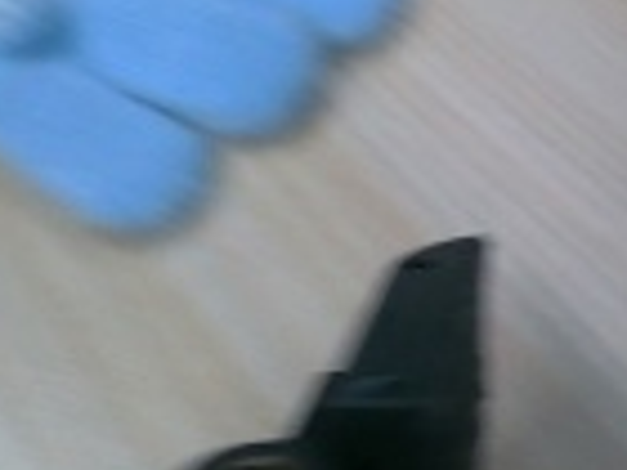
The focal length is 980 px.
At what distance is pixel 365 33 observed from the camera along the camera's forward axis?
14.5cm

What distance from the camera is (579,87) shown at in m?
0.134

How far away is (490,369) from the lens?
0.117 m

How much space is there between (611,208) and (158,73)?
0.065 metres

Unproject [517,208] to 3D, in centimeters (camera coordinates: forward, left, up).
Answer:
(12.7, -2.7, 0.4)

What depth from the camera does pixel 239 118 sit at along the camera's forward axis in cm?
13.9

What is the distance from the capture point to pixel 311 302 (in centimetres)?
12.8

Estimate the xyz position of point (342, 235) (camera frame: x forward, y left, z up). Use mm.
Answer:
(132, -4, 0)

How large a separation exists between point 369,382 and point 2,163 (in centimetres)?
9.5

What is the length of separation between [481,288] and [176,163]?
6.4cm

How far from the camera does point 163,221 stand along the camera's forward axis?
0.452ft

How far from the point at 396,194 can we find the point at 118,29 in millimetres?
47

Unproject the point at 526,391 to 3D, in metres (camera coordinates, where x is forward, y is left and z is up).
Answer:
(0.115, -0.025, -0.019)

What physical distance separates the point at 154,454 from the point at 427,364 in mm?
61

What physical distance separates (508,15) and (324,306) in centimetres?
5.3

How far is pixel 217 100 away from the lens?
5.51 inches

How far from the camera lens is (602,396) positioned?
0.368ft

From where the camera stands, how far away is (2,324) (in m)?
0.138
